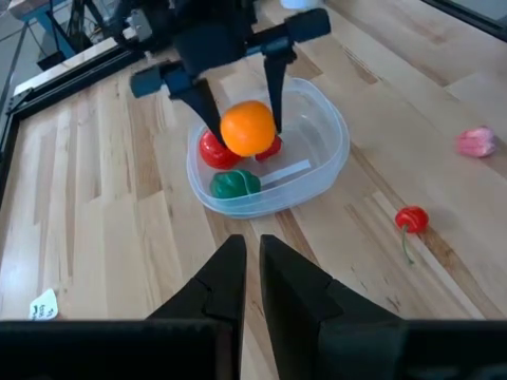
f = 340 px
Prompt: If this image had been mistakenly mirrored left-to-right, on which side of the red tomato at x=412, y=216 would the orange ball appear, left or right?
Response: right

Prompt: In which direction, left or right, would the red tomato at x=412, y=216 travel across the frame if it were taken away from the middle?
Response: right

Prompt: Would recording the width of the orange ball in place of the width of the red tomato at x=412, y=216 overestimate or underestimate the true width of the red tomato at x=412, y=216?
Response: overestimate

Prompt: Picture a shutter sliding down over the image from the top. Which gets covered first: the green pepper at x=235, y=184 or the orange ball?
Response: the orange ball

Prompt: If a gripper can open just wide enough to grasp the orange ball, can it open wide enough to grasp the red tomato at x=412, y=216?
Response: yes

